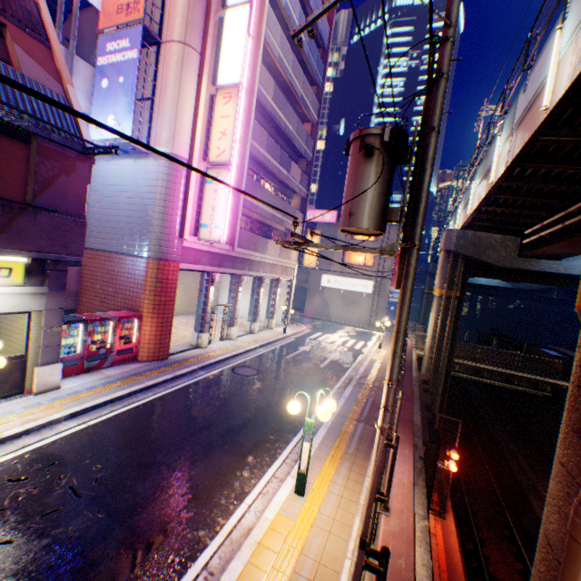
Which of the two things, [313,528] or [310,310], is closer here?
[313,528]

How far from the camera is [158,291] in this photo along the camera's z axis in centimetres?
1270

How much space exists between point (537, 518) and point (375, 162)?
21746 millimetres

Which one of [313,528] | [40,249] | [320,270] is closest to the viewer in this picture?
[313,528]

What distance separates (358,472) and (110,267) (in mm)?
13062

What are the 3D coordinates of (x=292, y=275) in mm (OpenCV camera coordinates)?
(204, -1345, 26078)

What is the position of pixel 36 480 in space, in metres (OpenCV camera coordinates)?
(-5.21, 3.91, 5.96)

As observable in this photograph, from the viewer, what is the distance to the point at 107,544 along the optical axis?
192 inches

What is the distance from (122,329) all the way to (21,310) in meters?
4.20

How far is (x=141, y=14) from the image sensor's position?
37.6 ft

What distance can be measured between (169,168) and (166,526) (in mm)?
12174

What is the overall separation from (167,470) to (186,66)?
579 inches

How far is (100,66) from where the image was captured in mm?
12352

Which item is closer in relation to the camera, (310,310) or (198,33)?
(198,33)

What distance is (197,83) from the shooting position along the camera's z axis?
498 inches

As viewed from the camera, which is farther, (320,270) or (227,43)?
(320,270)

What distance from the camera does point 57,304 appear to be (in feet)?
29.5

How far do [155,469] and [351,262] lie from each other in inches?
1222

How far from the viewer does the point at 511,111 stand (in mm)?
10273

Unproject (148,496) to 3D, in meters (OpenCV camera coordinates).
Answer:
(-2.92, 4.23, 5.97)

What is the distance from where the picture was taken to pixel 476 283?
4153cm

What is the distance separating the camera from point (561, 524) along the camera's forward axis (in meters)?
2.74

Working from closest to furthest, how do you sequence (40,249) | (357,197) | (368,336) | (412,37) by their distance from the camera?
1. (357,197)
2. (40,249)
3. (368,336)
4. (412,37)
